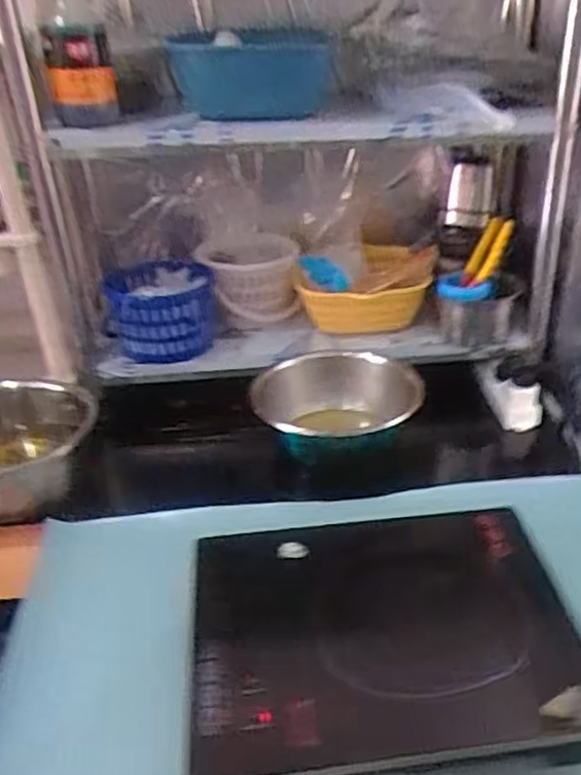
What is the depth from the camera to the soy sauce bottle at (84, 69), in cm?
100.0
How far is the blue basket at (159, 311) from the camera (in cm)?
122.5
